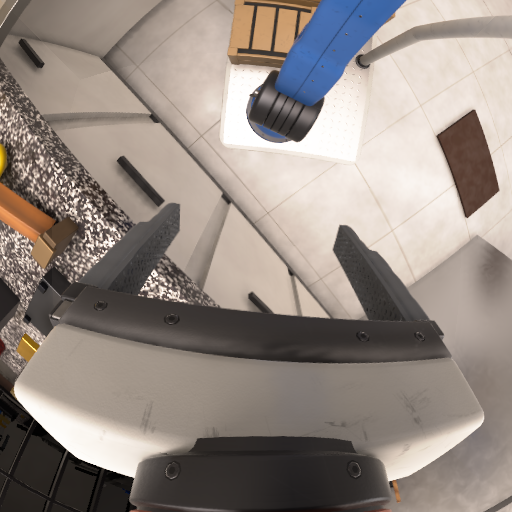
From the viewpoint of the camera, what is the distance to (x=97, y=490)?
1.928 ft

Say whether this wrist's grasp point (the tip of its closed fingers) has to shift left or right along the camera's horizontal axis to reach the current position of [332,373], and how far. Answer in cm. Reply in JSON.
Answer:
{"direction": "right", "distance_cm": 1.7}

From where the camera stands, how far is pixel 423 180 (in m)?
1.173

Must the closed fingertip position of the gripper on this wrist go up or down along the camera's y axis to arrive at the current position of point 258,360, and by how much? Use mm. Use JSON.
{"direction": "down", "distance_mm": 50}

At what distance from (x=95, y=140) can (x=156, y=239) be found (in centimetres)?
56.9

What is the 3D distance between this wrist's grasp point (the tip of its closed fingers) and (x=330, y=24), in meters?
0.308

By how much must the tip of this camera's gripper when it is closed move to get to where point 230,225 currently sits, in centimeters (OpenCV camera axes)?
(-10.0, -9.3, 77.8)

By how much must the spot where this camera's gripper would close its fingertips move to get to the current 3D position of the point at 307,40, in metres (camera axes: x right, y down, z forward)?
(0.074, -0.298, 0.083)

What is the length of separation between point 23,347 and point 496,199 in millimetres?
2240

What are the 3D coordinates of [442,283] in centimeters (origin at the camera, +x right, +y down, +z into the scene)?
(114.3, 16.9, 130.8)

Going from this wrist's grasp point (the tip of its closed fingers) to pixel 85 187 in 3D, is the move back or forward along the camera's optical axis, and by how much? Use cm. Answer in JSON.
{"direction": "forward", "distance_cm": 10.8}

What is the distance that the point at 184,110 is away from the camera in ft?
3.434

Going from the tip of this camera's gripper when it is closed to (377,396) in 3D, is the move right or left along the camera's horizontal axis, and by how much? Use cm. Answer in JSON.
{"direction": "right", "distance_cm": 2.8}

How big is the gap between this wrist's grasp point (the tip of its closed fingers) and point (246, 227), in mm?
944

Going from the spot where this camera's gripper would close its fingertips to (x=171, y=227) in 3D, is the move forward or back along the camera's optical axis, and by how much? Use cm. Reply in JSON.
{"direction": "back", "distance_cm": 2.7}

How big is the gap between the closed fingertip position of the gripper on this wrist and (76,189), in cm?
28.3

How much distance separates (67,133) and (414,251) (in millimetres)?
1692

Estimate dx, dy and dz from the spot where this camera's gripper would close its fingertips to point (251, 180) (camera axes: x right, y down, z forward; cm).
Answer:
(-2.4, -33.7, 100.3)

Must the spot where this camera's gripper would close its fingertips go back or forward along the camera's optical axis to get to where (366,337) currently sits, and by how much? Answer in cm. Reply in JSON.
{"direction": "back", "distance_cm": 13.3}

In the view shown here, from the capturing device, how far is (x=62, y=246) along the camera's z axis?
0.314 m
